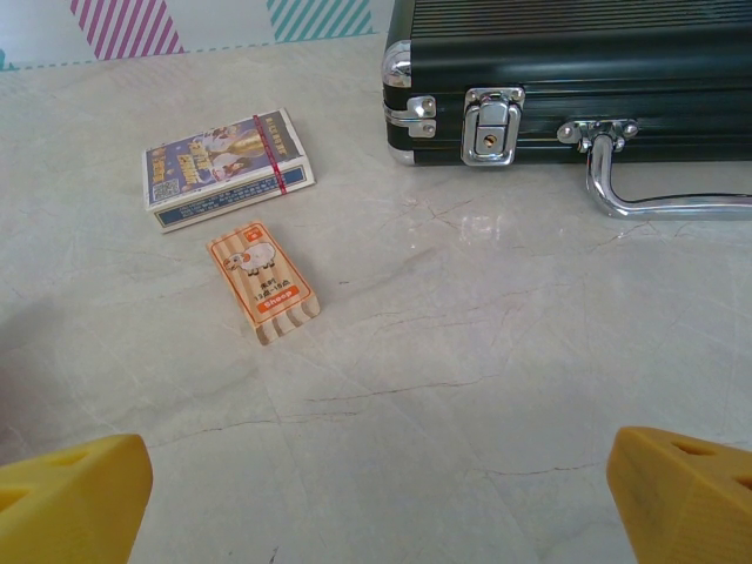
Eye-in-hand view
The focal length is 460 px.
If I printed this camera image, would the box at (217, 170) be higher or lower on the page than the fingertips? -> Higher.
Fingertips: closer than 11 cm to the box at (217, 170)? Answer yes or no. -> No.
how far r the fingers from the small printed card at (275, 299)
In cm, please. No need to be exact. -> About 11 cm.
